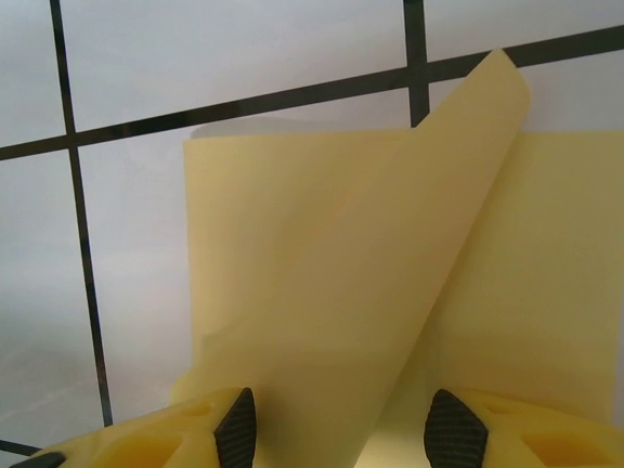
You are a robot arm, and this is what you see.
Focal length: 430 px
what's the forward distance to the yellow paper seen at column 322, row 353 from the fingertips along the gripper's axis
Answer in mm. 8 mm or so.
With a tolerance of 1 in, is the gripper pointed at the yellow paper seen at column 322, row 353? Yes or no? Yes
